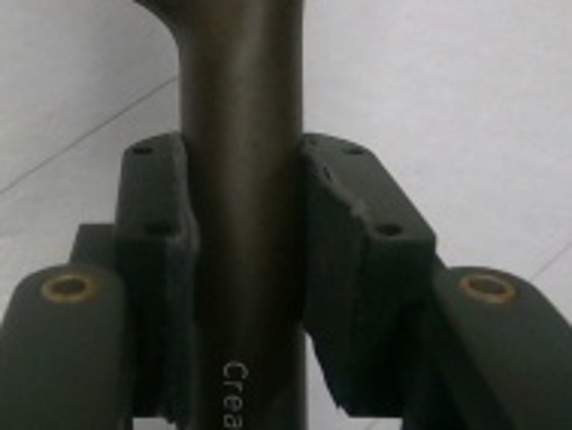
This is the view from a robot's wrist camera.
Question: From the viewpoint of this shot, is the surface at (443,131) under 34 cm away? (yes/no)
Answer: yes

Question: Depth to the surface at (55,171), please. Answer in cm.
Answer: About 14.5 cm from the camera.

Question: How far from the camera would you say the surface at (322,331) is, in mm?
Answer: Around 96 mm.

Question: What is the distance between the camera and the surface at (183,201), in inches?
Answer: Close to 3.6 in.

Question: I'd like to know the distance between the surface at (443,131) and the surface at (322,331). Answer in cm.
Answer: approx 9.2 cm

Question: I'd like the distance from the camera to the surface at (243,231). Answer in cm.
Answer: 10.1 cm.

